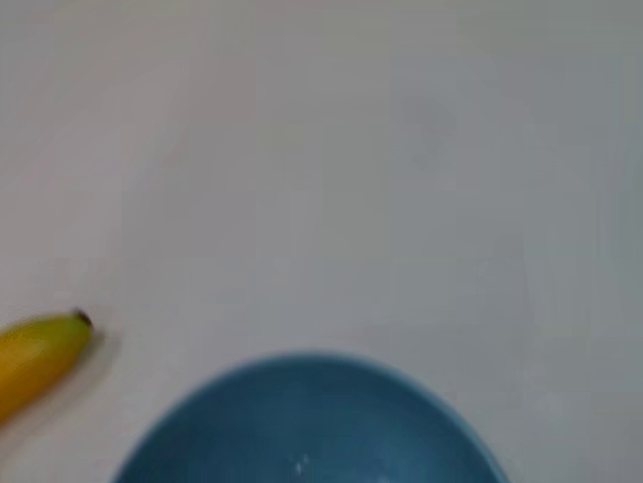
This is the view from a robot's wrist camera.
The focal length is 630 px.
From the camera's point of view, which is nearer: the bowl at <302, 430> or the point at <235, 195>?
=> The bowl at <302, 430>
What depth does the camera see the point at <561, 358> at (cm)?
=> 29.9 centimeters
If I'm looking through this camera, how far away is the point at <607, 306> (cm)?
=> 30.6 centimeters
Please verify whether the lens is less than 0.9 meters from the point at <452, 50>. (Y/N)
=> Y
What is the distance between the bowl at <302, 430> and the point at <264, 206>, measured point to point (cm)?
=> 13.9 centimeters
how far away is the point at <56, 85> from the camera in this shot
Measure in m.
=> 0.469 meters
